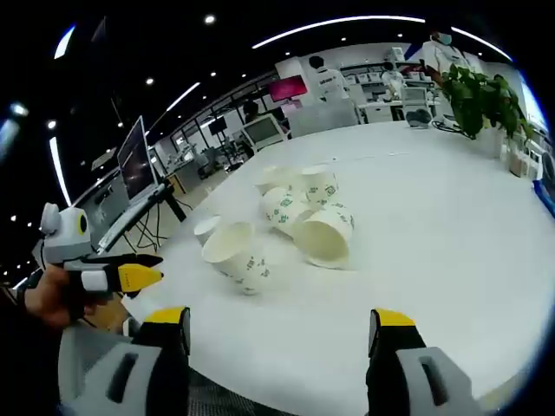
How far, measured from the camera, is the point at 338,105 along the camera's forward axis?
0.907 meters

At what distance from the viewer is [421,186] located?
280 millimetres

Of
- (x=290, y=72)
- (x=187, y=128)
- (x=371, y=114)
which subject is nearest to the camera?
(x=371, y=114)

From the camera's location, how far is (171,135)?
4703 mm

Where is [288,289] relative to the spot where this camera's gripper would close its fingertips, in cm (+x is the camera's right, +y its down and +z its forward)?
(0.1, 3.2, 9.8)

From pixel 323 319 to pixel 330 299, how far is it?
0.086ft

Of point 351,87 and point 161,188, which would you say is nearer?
point 161,188

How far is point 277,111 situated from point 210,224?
474.3cm

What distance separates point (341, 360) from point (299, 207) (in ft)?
0.699

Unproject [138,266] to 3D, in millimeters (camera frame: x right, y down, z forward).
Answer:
(-151, 47, 148)

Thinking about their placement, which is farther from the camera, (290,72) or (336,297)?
(290,72)

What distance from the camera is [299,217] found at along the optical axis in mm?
261

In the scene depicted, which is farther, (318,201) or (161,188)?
(161,188)

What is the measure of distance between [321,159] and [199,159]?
4.972 m

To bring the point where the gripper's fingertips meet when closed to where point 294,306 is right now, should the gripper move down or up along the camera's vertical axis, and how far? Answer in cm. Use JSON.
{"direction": "down", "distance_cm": 4.5}

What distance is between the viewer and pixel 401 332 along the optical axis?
2.57 inches

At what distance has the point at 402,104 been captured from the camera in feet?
5.930

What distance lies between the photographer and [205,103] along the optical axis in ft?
14.298

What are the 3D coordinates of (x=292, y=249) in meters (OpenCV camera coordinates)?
(0.022, 0.042, 0.287)

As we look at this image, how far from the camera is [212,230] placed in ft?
0.845

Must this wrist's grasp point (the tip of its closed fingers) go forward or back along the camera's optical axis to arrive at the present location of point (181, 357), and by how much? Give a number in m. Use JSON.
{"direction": "back", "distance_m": 0.068}

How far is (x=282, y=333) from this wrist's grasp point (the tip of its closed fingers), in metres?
0.086

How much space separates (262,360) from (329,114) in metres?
1.191

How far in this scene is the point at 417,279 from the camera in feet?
0.519

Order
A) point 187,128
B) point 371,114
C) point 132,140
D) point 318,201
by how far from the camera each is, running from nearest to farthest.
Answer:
point 318,201, point 132,140, point 371,114, point 187,128

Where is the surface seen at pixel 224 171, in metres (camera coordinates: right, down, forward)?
(-1.477, -1.386, 4.604)

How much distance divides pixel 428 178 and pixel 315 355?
1.316 feet
